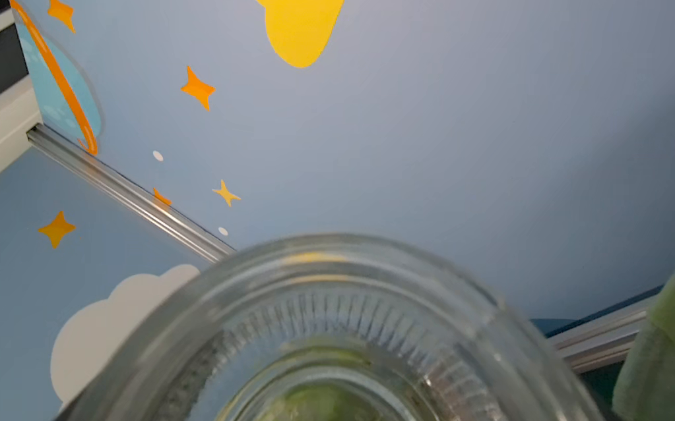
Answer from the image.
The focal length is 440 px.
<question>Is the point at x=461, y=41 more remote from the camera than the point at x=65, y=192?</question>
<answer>nope</answer>
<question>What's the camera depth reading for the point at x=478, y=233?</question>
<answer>21.3 in</answer>
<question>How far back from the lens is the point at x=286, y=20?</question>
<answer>16.8 in</answer>
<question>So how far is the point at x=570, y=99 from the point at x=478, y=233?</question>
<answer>7.9 in</answer>
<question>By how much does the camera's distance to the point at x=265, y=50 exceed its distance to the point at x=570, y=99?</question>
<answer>3.4 in</answer>
